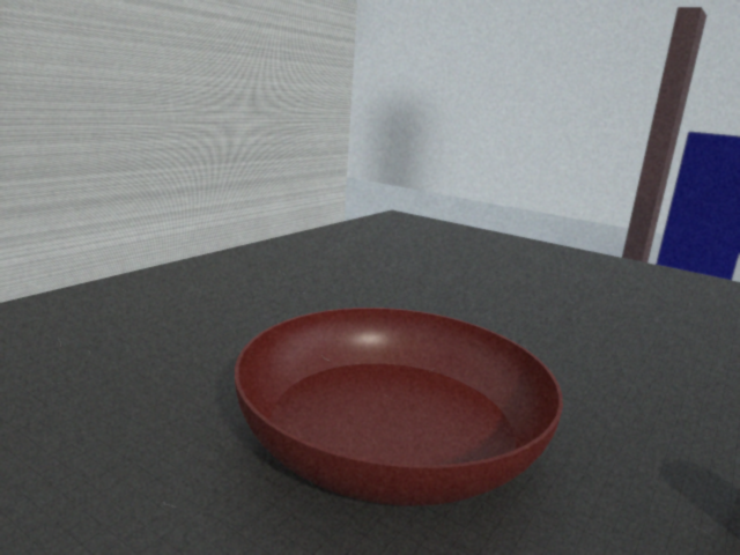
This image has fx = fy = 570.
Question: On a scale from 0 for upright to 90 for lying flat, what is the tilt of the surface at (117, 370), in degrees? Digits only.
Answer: 90

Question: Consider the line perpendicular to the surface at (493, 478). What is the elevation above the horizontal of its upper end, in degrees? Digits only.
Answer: 16

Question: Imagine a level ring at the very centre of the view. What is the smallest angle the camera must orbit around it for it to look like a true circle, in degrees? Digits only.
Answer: 72

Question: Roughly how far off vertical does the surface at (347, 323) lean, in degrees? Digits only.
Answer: 13

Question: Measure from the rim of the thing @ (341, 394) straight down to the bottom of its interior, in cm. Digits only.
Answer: 2.8

